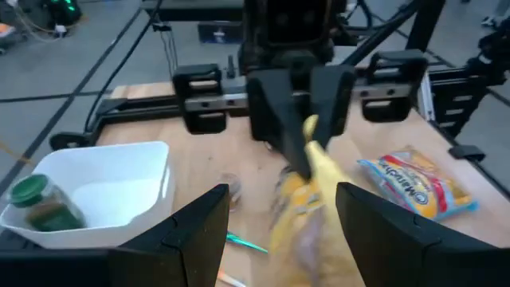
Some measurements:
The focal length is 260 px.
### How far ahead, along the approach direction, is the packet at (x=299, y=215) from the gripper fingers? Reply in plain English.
0.7 inches ahead.

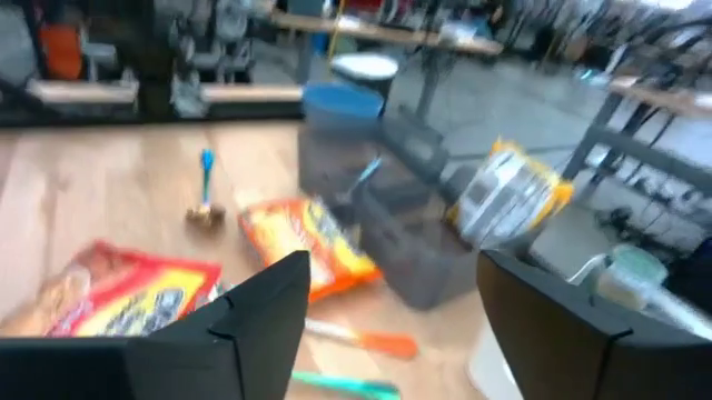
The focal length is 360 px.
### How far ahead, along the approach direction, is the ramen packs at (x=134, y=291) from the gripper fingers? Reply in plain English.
5.4 inches ahead.

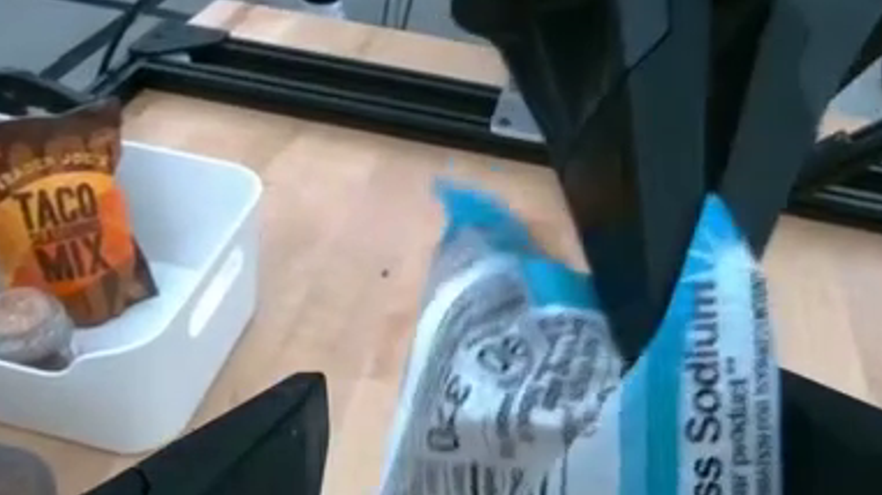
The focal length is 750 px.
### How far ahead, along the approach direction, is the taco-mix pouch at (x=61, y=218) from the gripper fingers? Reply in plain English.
9.6 inches ahead.

